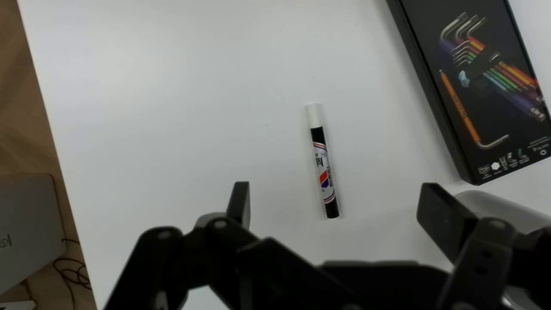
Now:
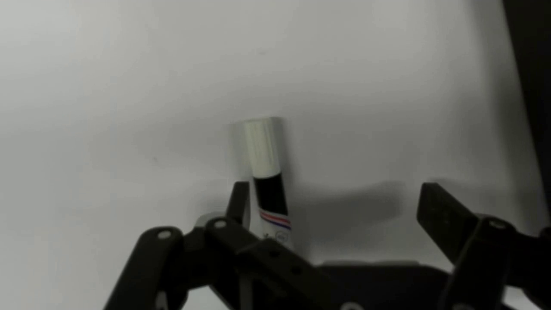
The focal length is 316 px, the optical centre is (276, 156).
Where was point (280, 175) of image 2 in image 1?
[322, 128]
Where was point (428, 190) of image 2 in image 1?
on the gripper
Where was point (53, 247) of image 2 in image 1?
[213, 170]
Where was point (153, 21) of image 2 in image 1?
[267, 66]
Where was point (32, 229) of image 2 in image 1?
[205, 162]
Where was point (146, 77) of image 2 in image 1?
[262, 88]
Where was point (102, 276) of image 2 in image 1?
hidden
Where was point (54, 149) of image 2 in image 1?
[220, 122]
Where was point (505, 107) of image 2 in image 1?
[418, 93]
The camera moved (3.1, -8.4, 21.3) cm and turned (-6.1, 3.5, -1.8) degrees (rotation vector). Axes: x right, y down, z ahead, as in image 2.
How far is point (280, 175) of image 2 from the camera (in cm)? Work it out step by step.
In image 1: (322, 128)
Lens distortion: small
Without the rotation = (322, 128) rotated by (6.1, -3.5, 1.8) degrees = (304, 95)
Disparity in y = 95 - 175 = -80 px
Pixels from centre = 95 - 156 = -61 px
Depth = (focal length * move down - pixels from centre * move ahead) / disparity = (316 * (-8.4) - (-61) * 21.3) / (-80) = (-2654.4 - (-1299.3)) / (-80) = -1355.1 / (-80) = 16.9 cm
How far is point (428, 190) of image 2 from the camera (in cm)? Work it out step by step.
In image 1: it moves with the camera, so can't triangulate
Depth by eye ~ 15.0 cm
